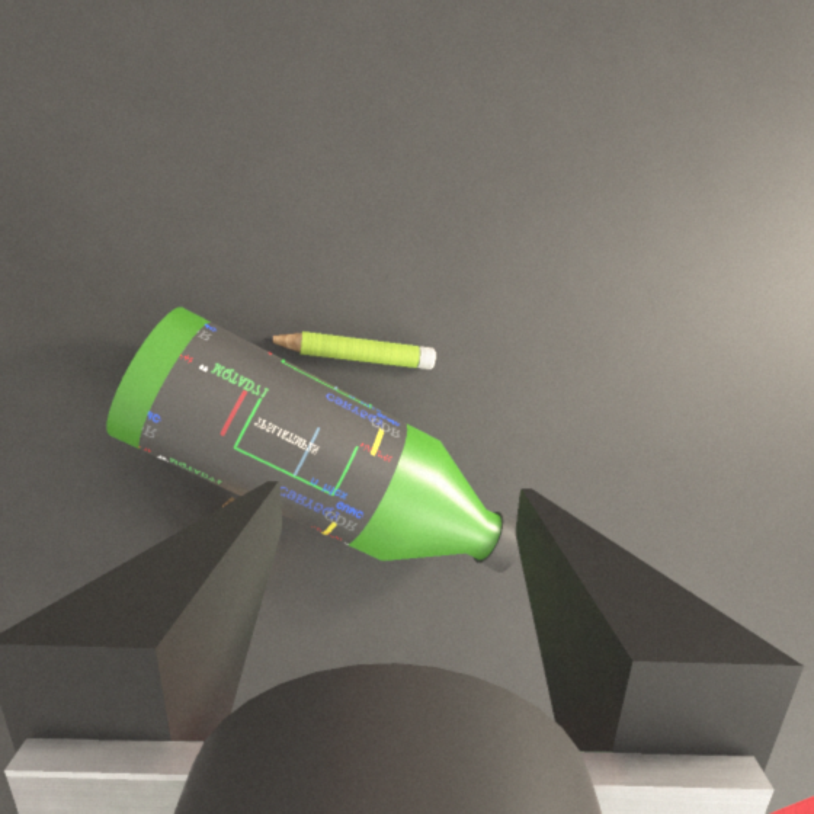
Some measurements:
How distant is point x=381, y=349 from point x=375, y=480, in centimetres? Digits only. 8.9
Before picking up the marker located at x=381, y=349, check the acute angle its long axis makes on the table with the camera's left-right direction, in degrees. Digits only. 5
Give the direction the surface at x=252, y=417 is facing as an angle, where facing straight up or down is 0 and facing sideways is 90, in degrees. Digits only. 4
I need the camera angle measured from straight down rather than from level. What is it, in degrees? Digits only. 13
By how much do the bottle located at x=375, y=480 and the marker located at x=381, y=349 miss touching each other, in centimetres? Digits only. 1.7
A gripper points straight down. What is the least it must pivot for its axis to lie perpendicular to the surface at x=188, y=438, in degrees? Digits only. 32
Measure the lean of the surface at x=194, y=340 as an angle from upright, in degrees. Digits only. 52
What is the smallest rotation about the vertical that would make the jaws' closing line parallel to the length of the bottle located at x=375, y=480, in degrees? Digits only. 25
